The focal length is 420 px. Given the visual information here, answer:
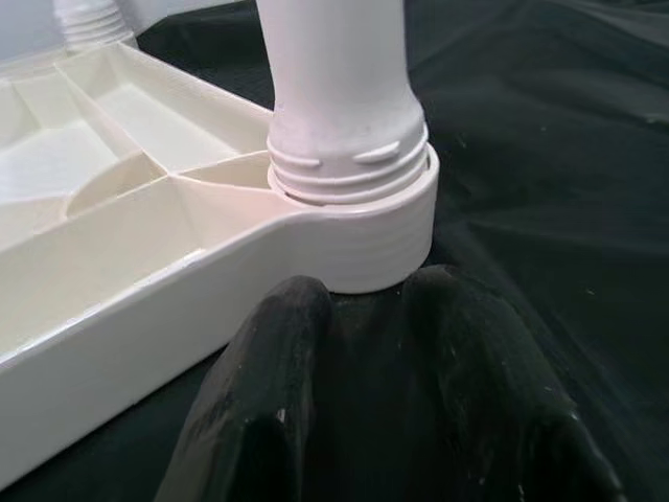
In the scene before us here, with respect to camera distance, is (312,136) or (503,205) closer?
(312,136)

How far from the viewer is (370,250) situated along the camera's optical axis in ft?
0.36

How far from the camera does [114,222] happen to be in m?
0.14

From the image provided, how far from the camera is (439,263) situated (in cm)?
12.9

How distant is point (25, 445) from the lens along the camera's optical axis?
9.3 cm

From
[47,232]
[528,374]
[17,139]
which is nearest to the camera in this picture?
[528,374]

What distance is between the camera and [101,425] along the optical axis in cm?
10.4

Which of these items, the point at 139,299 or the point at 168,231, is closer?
the point at 139,299

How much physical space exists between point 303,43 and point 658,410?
0.11 metres

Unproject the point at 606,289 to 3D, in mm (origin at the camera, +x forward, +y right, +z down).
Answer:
(112, 74, 11)

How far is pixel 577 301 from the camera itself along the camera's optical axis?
0.359 feet

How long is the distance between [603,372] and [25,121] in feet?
1.10

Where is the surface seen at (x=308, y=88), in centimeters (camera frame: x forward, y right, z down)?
(9.6, -0.6, -3.7)

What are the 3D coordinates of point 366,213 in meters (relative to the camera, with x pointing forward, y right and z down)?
(0.104, 0.008, -0.008)

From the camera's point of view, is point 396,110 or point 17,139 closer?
point 396,110

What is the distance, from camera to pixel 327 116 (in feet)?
0.32

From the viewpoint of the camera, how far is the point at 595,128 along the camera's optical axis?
18.7 centimetres

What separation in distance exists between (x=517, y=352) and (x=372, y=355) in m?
0.05

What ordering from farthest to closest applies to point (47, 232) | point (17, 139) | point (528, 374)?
point (17, 139) → point (47, 232) → point (528, 374)

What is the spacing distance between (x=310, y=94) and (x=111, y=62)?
30.0 centimetres

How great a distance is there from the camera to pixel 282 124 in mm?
105

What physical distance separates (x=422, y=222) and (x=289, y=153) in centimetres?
4.1

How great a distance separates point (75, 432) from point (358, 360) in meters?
0.07
